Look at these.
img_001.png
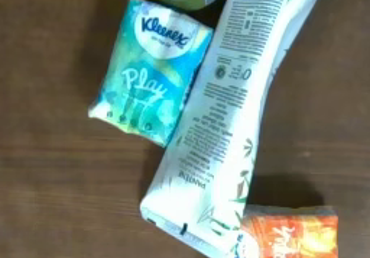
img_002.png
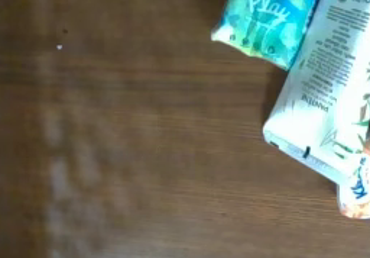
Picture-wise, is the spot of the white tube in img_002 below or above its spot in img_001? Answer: above
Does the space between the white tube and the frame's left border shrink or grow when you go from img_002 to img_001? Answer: shrink
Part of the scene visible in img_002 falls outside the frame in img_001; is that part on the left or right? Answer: left
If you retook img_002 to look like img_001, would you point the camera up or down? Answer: up
